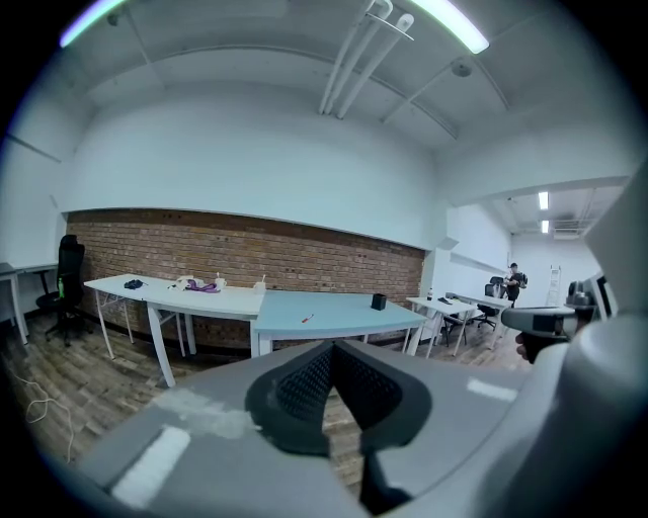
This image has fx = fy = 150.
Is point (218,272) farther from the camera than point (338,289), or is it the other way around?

point (338,289)

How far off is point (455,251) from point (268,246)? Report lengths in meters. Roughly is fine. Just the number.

2.6

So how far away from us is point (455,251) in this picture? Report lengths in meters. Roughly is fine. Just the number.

2.0

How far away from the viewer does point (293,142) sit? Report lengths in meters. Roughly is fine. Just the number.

1.2

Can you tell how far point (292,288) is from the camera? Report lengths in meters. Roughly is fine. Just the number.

1.4

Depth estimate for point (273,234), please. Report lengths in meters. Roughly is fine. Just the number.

1.4

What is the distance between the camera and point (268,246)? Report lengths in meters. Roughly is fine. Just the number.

1.3

